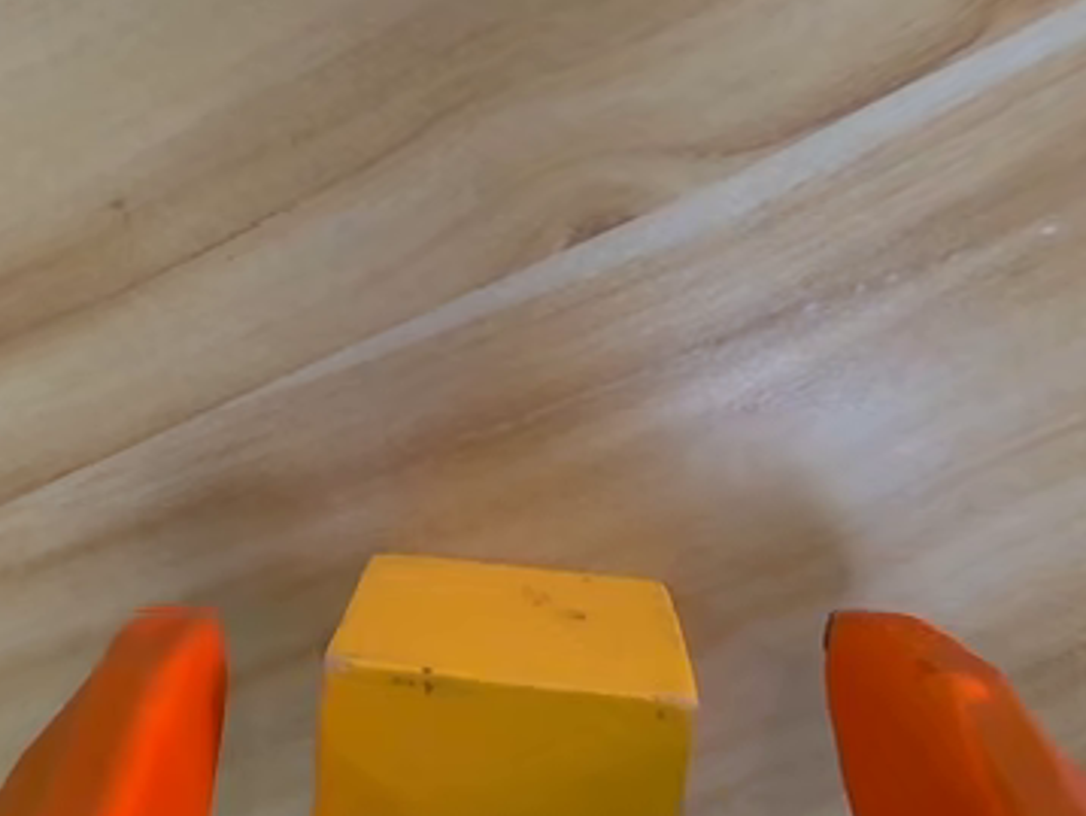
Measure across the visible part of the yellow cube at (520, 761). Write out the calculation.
Actual size ≈ 4.0 cm
Endpoints: (315, 740), (686, 779)
Apparent size = √((686 − 315)² + (779 − 740)²) = 373 px
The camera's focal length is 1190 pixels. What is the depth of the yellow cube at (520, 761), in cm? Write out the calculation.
Distance = focal length × actual size / apparent size = 1190 × 4.0 / 373 = 12.8 cm
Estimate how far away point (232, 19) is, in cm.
14.4
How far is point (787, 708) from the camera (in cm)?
16.7
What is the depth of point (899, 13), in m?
0.140
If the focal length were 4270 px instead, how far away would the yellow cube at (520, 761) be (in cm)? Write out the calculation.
Distance = focal length × actual size / apparent size = 4270 × 4.0 / 373 = 45.8 cm
